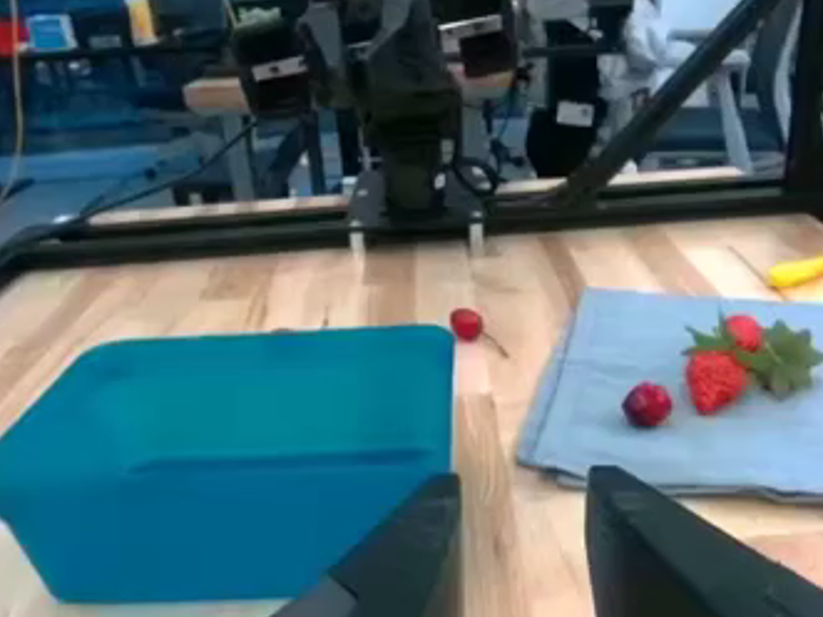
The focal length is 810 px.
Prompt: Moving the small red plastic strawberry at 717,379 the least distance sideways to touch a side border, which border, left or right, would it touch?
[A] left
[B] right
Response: B

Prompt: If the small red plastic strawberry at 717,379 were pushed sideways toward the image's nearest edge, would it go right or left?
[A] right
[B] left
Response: A

